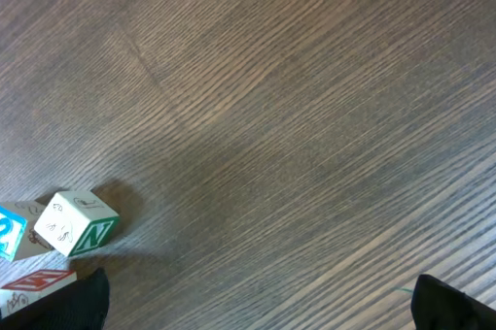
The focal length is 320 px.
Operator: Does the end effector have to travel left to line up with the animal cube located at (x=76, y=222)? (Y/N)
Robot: Y.
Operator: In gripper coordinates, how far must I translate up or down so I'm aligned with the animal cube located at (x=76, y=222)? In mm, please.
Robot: Down 34 millimetres.
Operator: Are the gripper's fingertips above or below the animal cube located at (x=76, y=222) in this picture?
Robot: Below.
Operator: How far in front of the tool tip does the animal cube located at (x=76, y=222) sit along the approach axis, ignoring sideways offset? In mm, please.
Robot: 87 millimetres.
